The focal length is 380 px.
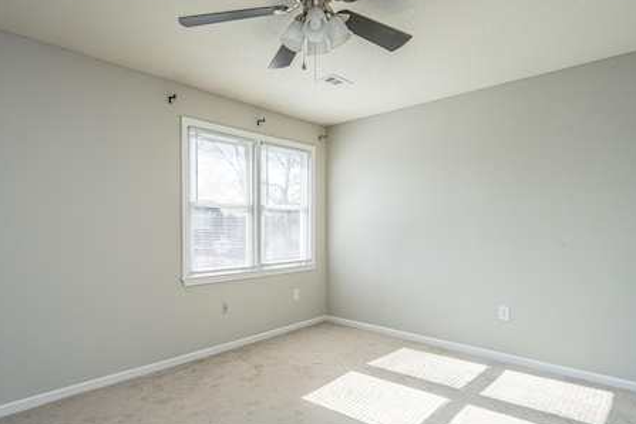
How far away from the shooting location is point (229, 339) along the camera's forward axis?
11.7ft

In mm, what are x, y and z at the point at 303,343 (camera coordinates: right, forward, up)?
(-154, 3775, -1325)

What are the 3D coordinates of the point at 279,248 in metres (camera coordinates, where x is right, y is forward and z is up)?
(-0.44, 4.18, -0.41)

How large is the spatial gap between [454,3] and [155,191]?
7.97ft

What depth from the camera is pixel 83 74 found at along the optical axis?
8.82 feet

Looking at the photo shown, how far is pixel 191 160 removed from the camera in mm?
3355

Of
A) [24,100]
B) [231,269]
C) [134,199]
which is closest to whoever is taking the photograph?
[24,100]

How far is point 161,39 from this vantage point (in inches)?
98.3

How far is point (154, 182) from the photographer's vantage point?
3.06 m

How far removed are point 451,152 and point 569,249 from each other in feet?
4.22

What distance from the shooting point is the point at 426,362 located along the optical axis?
3358mm

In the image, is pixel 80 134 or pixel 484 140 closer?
pixel 80 134

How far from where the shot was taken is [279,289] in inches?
161

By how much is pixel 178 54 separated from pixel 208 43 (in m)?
0.30

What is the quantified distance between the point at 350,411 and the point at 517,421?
1002mm

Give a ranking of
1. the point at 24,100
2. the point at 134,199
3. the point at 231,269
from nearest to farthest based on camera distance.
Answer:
the point at 24,100
the point at 134,199
the point at 231,269

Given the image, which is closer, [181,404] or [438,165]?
[181,404]

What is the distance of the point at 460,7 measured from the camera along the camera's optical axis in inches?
90.5

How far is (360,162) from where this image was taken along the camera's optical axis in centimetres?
448

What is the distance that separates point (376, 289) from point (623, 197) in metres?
2.26

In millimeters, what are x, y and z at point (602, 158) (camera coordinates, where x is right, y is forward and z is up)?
(2106, 3081, 385)

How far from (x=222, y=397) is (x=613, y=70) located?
12.0 feet

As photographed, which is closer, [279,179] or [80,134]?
[80,134]
